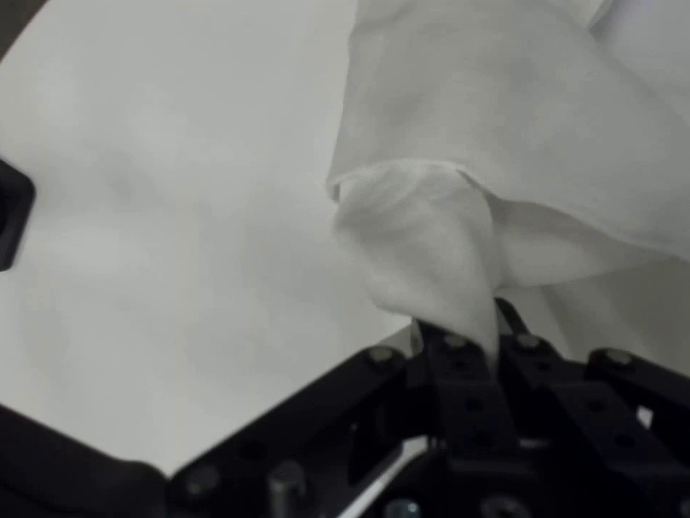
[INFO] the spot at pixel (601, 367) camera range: 118mm.
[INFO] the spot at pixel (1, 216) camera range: 385mm.
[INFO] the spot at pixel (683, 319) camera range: 270mm.
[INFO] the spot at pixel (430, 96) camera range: 174mm.
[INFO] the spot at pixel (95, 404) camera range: 405mm.
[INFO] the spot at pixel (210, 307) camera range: 362mm.
